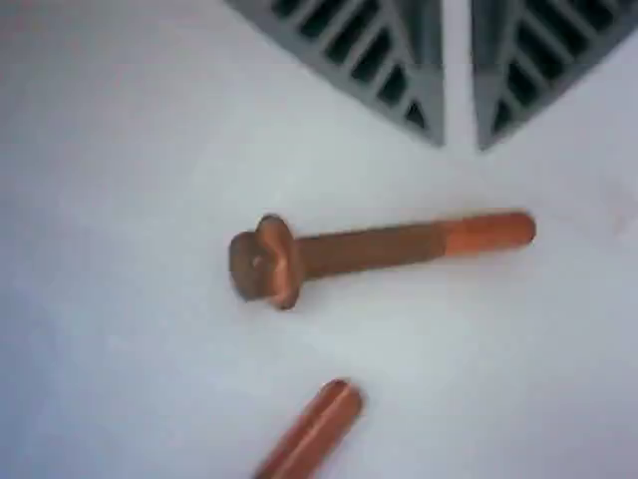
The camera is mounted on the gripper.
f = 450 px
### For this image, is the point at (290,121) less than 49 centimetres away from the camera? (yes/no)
yes

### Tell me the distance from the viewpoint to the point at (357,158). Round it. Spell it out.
twenty centimetres

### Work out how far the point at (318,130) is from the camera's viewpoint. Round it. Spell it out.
twenty centimetres

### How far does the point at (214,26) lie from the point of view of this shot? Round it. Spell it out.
twenty centimetres

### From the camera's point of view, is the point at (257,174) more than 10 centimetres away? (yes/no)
yes

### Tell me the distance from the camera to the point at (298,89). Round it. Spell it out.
twenty centimetres

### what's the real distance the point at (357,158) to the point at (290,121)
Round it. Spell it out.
three centimetres

